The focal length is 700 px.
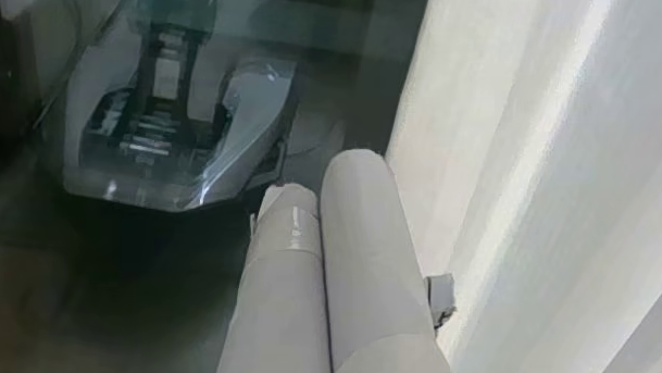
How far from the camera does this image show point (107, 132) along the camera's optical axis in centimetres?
70.3

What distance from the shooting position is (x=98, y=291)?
853 millimetres

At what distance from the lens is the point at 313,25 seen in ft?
2.015

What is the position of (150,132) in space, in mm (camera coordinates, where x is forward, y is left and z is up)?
(699, 182, 54)

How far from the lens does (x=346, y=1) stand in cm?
59.8

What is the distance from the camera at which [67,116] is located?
2.283 ft

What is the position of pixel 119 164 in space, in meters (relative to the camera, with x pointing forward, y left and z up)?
(0.727, 0.224, 0.023)

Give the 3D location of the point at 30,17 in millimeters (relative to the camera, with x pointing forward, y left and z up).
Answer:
(631, 275, 154)

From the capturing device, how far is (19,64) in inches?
26.06

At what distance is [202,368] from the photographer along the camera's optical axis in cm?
92.7

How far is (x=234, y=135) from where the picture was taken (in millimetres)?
692

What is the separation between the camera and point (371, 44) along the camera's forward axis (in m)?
0.619
